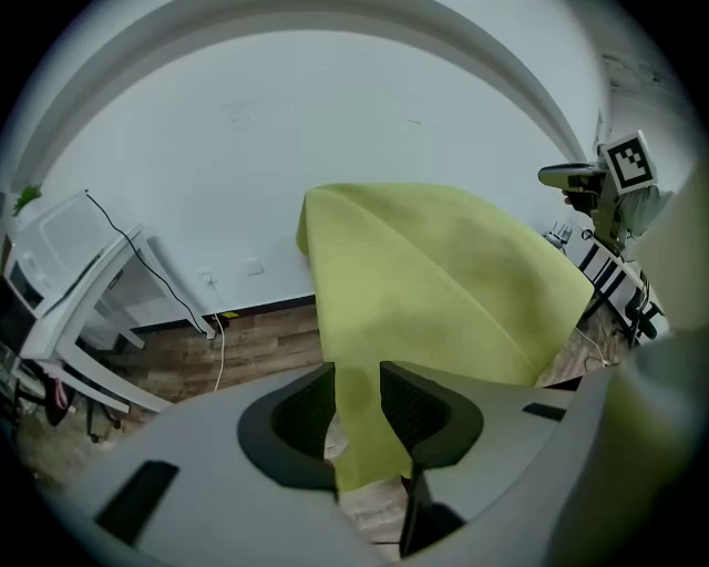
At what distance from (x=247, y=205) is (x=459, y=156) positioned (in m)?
1.01

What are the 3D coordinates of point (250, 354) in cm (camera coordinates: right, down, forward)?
(-57.0, 39.6, 78.9)

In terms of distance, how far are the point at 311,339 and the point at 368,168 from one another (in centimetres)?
88.3

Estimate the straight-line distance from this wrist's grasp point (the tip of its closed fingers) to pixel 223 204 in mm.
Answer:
768

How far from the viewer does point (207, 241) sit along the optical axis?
0.60m

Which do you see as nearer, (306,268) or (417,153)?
(417,153)

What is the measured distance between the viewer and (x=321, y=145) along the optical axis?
505 millimetres

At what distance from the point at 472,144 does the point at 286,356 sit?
148.0 centimetres

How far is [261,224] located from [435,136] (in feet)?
2.83

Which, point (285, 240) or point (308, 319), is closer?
point (285, 240)

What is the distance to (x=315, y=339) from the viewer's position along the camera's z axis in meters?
0.88

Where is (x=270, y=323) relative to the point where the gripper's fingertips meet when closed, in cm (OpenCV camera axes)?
(-51.4, 19.5, 82.0)

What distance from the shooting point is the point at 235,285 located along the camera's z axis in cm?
78.9

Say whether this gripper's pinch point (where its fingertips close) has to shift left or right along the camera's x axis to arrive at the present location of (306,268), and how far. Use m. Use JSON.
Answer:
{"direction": "left", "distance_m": 0.266}

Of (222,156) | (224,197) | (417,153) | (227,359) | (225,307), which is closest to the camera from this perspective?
(222,156)

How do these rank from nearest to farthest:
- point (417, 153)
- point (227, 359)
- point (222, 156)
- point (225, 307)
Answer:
point (222, 156) → point (417, 153) → point (227, 359) → point (225, 307)

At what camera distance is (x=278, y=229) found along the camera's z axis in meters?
0.68

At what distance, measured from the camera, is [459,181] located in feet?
2.44

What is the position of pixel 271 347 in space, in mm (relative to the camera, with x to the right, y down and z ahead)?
(-457, 356, 833)

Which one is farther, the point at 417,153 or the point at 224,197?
the point at 417,153

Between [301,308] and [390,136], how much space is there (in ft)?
3.32

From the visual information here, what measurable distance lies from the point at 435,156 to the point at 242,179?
839 mm

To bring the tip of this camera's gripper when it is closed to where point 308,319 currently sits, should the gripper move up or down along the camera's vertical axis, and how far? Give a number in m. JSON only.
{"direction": "down", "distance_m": 0.167}

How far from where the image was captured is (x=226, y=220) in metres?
0.57

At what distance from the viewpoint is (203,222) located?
53.5 cm

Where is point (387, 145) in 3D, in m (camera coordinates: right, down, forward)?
(0.131, -0.558, 0.559)

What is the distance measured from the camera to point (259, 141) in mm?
428
